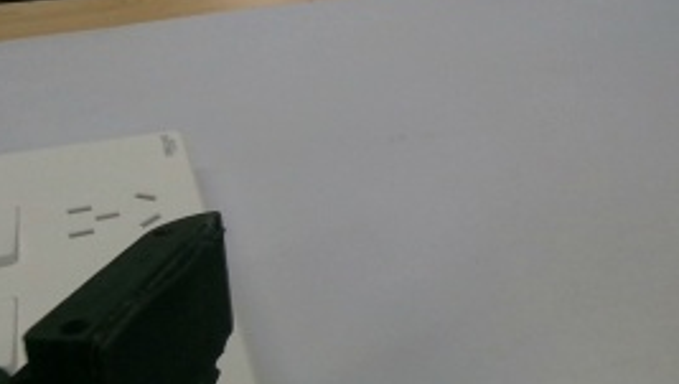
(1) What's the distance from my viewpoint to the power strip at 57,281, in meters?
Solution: 0.194 meters
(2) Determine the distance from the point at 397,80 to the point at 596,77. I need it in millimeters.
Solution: 148 millimeters
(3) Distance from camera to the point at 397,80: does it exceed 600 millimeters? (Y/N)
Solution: N
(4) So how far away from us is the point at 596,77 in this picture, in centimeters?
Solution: 37.8 centimeters
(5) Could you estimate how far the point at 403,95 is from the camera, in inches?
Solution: 13.5 inches
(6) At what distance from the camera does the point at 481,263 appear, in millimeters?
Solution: 243 millimeters
